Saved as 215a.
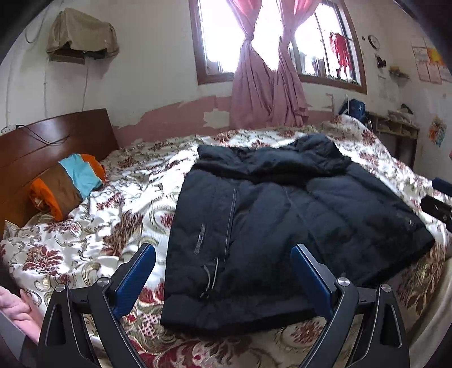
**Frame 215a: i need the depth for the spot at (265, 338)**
16.5 centimetres.

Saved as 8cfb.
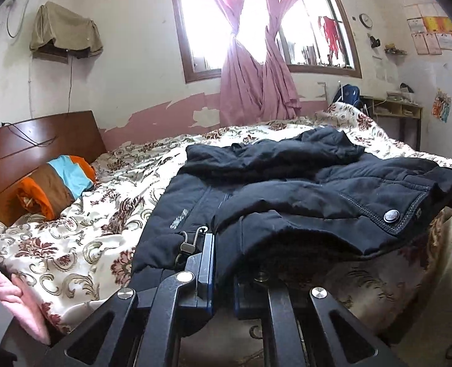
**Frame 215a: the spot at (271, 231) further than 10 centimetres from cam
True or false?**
true

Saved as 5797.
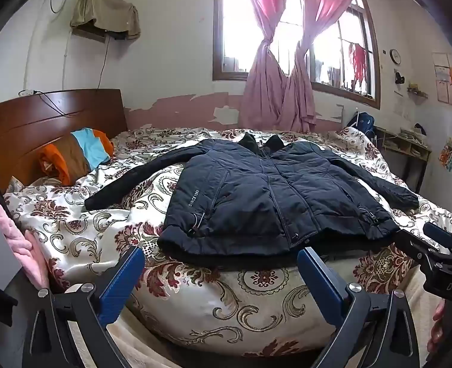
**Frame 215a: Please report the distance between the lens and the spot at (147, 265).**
The depth is 9.9 centimetres.

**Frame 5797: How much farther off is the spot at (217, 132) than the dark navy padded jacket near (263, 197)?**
Just about 91.8 centimetres.

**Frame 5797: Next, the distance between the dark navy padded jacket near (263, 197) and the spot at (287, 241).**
Around 11.7 centimetres, point to point.

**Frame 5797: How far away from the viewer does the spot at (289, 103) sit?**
Somewhere near 140.3 centimetres.

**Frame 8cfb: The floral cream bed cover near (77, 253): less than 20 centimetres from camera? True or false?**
false

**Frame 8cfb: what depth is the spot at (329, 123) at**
It's about 131.1 centimetres away.

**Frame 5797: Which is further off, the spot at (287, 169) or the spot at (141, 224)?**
Probably the spot at (287, 169).

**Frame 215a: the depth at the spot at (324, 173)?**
The camera is 41.1 centimetres from the spot at (324, 173).

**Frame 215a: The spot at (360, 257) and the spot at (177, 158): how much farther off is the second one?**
57.5 centimetres.

